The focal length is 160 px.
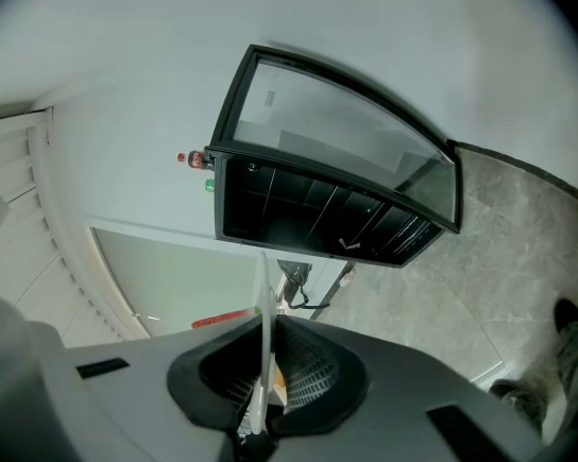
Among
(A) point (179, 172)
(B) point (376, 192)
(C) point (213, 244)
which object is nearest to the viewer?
(B) point (376, 192)

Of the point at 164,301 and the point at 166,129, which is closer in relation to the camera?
the point at 166,129

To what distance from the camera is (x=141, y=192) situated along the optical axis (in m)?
0.760

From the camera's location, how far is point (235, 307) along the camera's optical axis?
164.6 centimetres

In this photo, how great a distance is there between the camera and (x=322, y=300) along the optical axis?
150.7 centimetres

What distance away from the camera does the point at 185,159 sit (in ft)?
1.570

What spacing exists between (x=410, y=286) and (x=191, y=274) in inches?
67.11

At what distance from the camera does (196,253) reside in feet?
3.815

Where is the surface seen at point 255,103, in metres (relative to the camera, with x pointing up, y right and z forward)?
(0.357, -0.087, 0.377)

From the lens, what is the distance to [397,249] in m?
0.850

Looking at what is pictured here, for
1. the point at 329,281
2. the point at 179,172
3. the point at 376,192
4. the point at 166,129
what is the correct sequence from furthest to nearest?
the point at 329,281 → the point at 179,172 → the point at 166,129 → the point at 376,192

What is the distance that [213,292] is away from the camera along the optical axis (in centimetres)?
146.5

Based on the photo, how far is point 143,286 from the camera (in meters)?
1.374

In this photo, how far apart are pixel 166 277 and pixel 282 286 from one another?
3.901 ft

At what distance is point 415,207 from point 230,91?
66.3 cm

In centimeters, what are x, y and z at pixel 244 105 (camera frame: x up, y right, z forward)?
(34.6, -11.4, 36.8)

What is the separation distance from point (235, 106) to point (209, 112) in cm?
40.1

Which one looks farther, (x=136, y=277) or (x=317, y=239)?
(x=136, y=277)

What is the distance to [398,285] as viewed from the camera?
899 millimetres

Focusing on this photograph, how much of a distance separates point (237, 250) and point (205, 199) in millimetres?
429

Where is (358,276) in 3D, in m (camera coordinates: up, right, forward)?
(-0.377, 0.587, 1.270)

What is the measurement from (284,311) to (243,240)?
1294 millimetres

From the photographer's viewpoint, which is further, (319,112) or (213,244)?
(213,244)
